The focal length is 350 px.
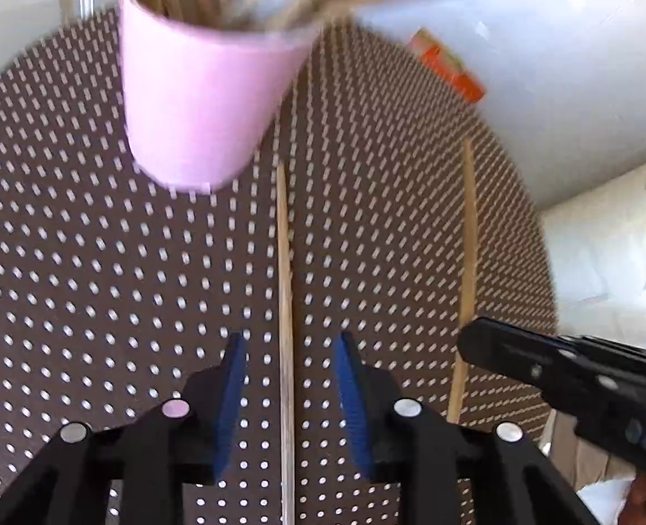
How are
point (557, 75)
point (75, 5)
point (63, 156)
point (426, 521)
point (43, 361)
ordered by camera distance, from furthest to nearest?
point (557, 75) > point (75, 5) > point (63, 156) > point (43, 361) > point (426, 521)

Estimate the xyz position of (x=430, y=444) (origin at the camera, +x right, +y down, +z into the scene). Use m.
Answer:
(0.024, 0.039, 0.065)

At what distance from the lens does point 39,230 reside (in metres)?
0.139

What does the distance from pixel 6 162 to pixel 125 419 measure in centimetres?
16.7

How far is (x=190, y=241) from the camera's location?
0.178 m

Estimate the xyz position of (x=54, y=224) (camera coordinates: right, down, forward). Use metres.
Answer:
(-0.144, -0.020, 0.144)

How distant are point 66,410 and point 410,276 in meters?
0.228

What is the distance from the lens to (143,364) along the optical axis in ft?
0.492

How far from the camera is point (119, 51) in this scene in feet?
0.607

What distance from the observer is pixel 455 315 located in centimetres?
25.1

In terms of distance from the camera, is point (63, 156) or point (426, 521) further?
point (63, 156)

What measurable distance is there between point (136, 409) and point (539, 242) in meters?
0.413

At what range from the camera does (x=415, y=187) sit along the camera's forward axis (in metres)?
0.265

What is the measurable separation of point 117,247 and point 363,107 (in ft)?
0.709

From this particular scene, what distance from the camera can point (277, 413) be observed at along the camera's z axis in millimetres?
173

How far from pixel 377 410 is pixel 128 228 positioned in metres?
0.155

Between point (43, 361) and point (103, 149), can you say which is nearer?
point (43, 361)

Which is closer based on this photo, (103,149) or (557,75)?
(103,149)

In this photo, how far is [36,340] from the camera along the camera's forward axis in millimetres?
126

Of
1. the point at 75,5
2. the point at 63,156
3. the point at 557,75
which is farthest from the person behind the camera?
the point at 557,75

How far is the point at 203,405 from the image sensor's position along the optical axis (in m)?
0.078

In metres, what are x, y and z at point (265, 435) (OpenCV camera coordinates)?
(-0.029, 0.093, 0.167)

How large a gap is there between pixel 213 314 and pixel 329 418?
0.089 meters
